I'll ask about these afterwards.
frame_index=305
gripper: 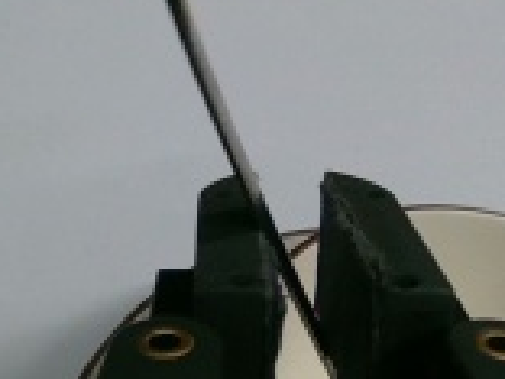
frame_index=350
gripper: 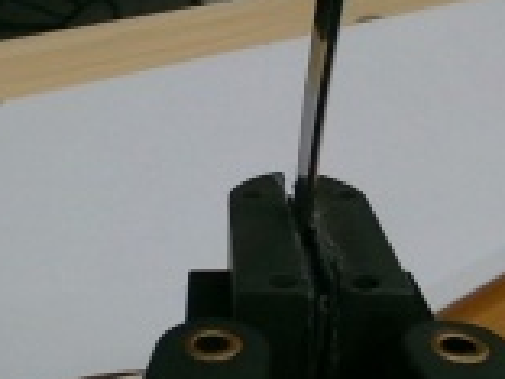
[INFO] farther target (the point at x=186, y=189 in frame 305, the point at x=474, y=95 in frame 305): the point at x=474, y=95 in frame 305
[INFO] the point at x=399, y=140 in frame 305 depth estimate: 29.9 centimetres
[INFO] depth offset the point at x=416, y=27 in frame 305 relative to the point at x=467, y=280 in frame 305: 19.8 centimetres
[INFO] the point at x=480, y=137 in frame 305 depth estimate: 31.1 centimetres
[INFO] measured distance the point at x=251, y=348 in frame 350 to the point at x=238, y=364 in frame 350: 0.3 centimetres
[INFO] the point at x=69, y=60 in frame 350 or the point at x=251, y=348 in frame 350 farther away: the point at x=69, y=60 in frame 350
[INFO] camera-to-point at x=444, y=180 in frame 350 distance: 42.4 centimetres
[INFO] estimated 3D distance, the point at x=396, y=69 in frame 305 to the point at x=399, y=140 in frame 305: 5.1 centimetres
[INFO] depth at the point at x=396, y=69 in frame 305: 33.4 centimetres
